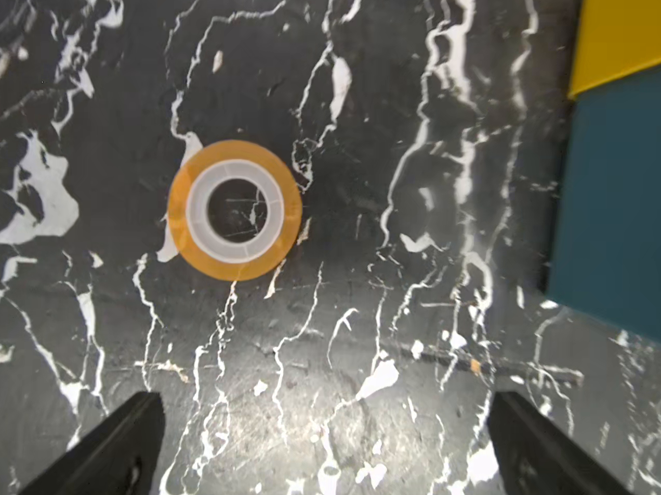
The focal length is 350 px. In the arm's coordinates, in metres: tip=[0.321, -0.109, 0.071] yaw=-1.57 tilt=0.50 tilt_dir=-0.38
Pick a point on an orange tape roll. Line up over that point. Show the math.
Orange tape roll: pixel (227, 261)
Going straight down, the gripper lands at: (302, 333)
Offset right in the image: about -0.032 m
Offset up in the image: about 0.031 m
Image right, in the arm's axes = (cos(yaw), sin(yaw)) = (cos(-1.57), sin(-1.57)) = (0.001, -1.000)
Image up, in the arm's axes = (-sin(yaw), cos(yaw)) = (1.000, 0.001)
Move = offset right * image right + offset up * image up = -0.032 * (0.001, -1.000) + 0.031 * (1.000, 0.001) = (0.031, 0.032) m
New position = tip + move = (0.321, -0.109) + (0.031, 0.032) = (0.352, -0.077) m
Length of the move = sqrt(0.031^2 + 0.032^2) = 0.045 m
Lined up before the move (within 0.02 m)? 0.045 >= 0.02, so no
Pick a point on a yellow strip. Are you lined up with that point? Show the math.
Yellow strip: pixel (227, 150)
Going straight down, the gripper lands at: (302, 333)
Offset right in the image: about -0.032 m
Offset up in the image: about 0.075 m
Image right, in the arm's axes = (cos(yaw), sin(yaw)) = (cos(-1.57), sin(-1.57)) = (0.001, -1.000)
Image up, in the arm's axes = (-sin(yaw), cos(yaw)) = (1.000, 0.001)
Move = offset right * image right + offset up * image up = -0.032 * (0.001, -1.000) + 0.075 * (1.000, 0.001) = (0.075, 0.032) m
New position = tip + move = (0.321, -0.109) + (0.075, 0.032) = (0.396, -0.077) m
Length of the move = sqrt(0.075^2 + 0.032^2) = 0.082 m
Lined up (within 0.02 m)? 0.082 >= 0.02, so no
